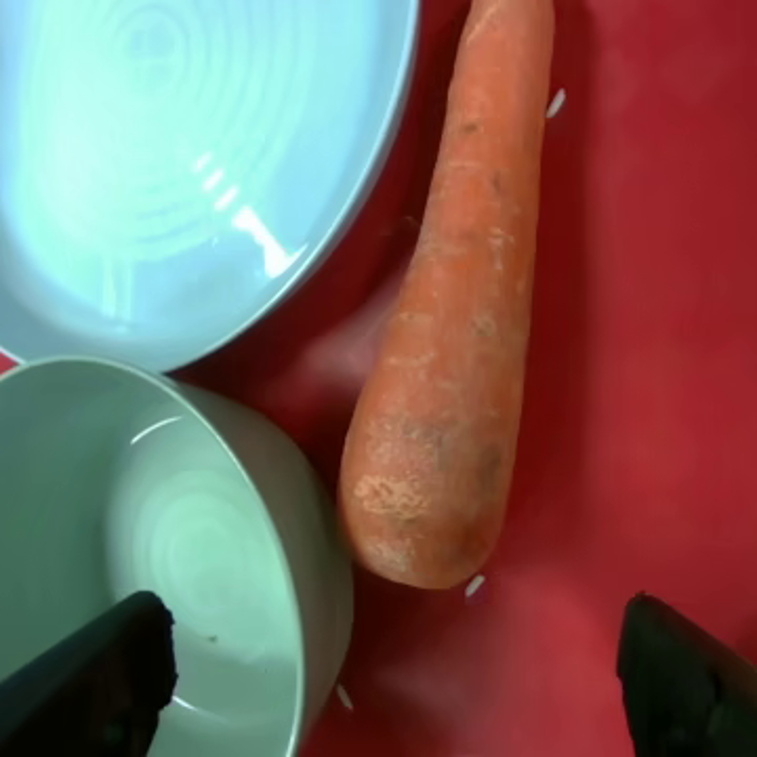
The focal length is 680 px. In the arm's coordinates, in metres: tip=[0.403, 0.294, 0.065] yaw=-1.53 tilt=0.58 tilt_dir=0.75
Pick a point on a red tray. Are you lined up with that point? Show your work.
Red tray: at (659, 497)
Spot straight below the gripper: (478, 553)
Gap right in the image ≈ 0.032 m
Gap up in the image ≈ 0.010 m
Image right, in the arm's axes = (cos(yaw), sin(yaw)) = (cos(-1.53), sin(-1.53)) = (0.041, -0.999)
Image up, in the arm's axes = (-sin(yaw), cos(yaw)) = (0.999, 0.041)
Move = gap right × image right + gap up × image up = 0.032 × (0.041, -0.999) + 0.010 × (0.999, 0.041) = (0.011, -0.032) m
Goal = tip + move = (0.403, 0.294) + (0.011, -0.032) = (0.414, 0.262) m
Length of the move = √(0.011² + (-0.032)²) = 0.034 m
Lined up (within 0.02 m)? 0.034 ≥ 0.02, so no
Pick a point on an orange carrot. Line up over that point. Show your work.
Orange carrot: at (430, 451)
Spot straight below the gripper: (478, 553)
Gap right in the image ≈ -0.008 m
Gap up in the image ≈ 0.021 m
Image right, in the arm's axes = (cos(yaw), sin(yaw)) = (cos(-1.53), sin(-1.53)) = (0.041, -0.999)
Image up, in the arm's axes = (-sin(yaw), cos(yaw)) = (0.999, 0.041)
Move = gap right × image right + gap up × image up = -0.008 × (0.041, -0.999) + 0.021 × (0.999, 0.041) = (0.021, 0.009) m
Goal = tip + move = (0.403, 0.294) + (0.021, 0.009) = (0.424, 0.303) m
Length of the move = √(0.021² + 0.009²) = 0.023 m
Lined up already (within 0.02 m)? 0.023 ≥ 0.02, so no
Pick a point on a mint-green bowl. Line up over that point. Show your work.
Mint-green bowl: at (116, 484)
Spot straight below the gripper: (478, 553)
Gap right in the image ≈ -0.115 m
Gap up in the image ≈ 0.003 m
Image right, in the arm's axes = (cos(yaw), sin(yaw)) = (cos(-1.53), sin(-1.53)) = (0.041, -0.999)
Image up, in the arm's axes = (-sin(yaw), cos(yaw)) = (0.999, 0.041)
Move = gap right × image right + gap up × image up = -0.115 × (0.041, -0.999) + 0.003 × (0.999, 0.041) = (-0.002, 0.115) m
Goal = tip + move = (0.403, 0.294) + (-0.002, 0.115) = (0.401, 0.409) m
Length of the move = √((-0.002)² + 0.115²) = 0.115 m
Lined up already (within 0.02 m)? 0.115 ≥ 0.02, so no
